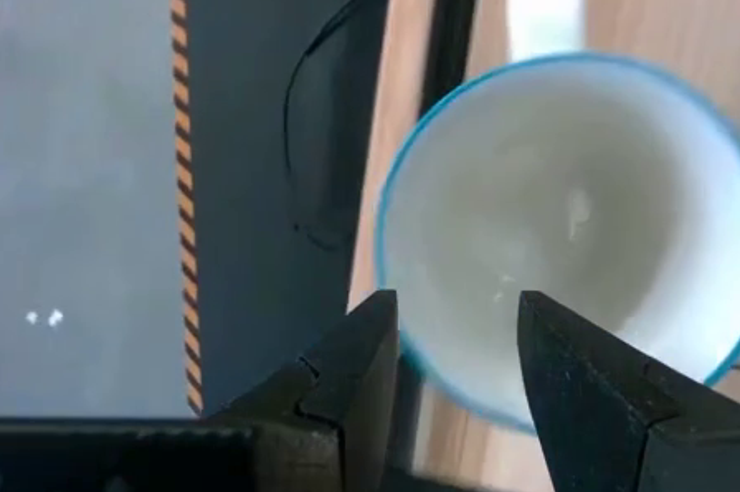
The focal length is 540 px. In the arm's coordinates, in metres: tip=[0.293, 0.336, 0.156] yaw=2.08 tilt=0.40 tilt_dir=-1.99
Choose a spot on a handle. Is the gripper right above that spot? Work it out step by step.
Handle: pixel (547, 0)
Spot straight below the gripper: (478, 299)
Gap right in the picture ≈ 0.016 m
Gap up in the picture ≈ 0.070 m
Picture right, in the arm's axes = (cos(yaw), sin(yaw)) = (cos(2.08), sin(2.08)) = (-0.487, 0.873)
Picture up, in the arm's axes = (-sin(yaw), cos(yaw)) = (-0.873, -0.487)
Move = gap right × picture right + gap up × picture up = 0.016 × (-0.487, 0.873) + 0.070 × (-0.873, -0.487) = (-0.069, -0.020) m
Target = tip + move = (0.293, 0.336) + (-0.069, -0.020) = (0.224, 0.316) m
Distance to move = √((-0.069)² + (-0.020)²) = 0.072 m
Lined up (within 0.02 m)? 0.072 ≥ 0.02, so no
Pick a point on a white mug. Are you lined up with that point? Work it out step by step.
White mug: pixel (506, 198)
Spot straight below the gripper: (478, 299)
Gap right in the picture ≈ 0.006 m
Gap up in the picture ≈ 0.024 m
Picture right, in the arm's axes = (cos(yaw), sin(yaw)) = (cos(2.08), sin(2.08)) = (-0.487, 0.873)
Picture up, in the arm's axes = (-sin(yaw), cos(yaw)) = (-0.873, -0.487)
Move = gap right × picture right + gap up × picture up = 0.006 × (-0.487, 0.873) + 0.024 × (-0.873, -0.487) = (-0.024, -0.006) m
Target = tip + move = (0.293, 0.336) + (-0.024, -0.006) = (0.269, 0.330) m
Distance to move = √((-0.024)² + (-0.006)²) = 0.025 m
Lined up (within 0.02 m)? 0.025 ≥ 0.02, so no
